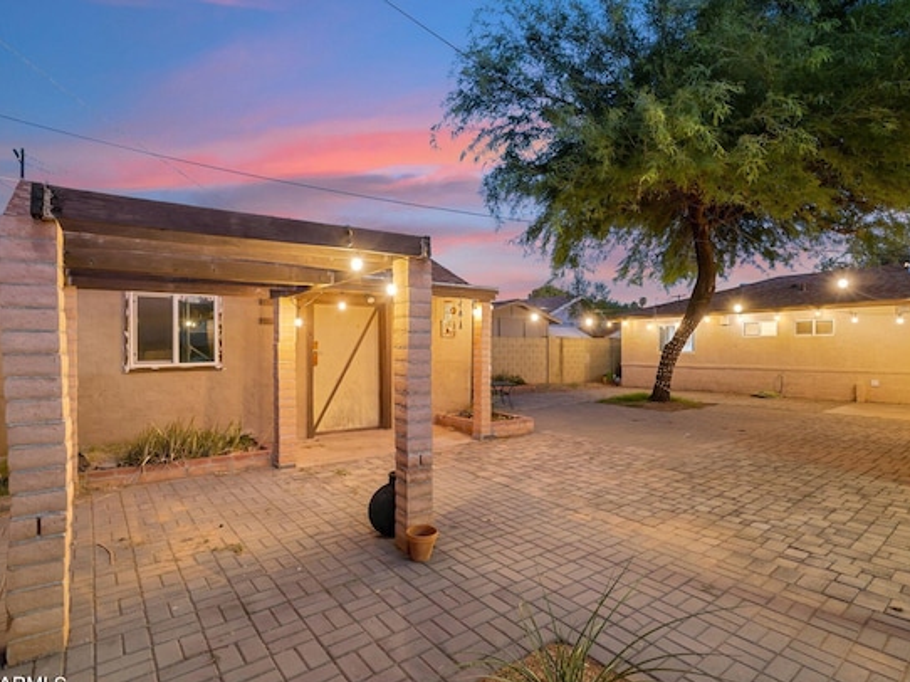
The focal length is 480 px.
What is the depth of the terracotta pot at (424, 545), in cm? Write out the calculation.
Edge pixels: (422, 523), (422, 562)
Actual span ≈ 31.3 cm
Apparent span = 562 - 523 = 39 px
Distance from the camera = focal length · actual span / apparent span = 480 · 31.3 / 39 = 385.2 cm
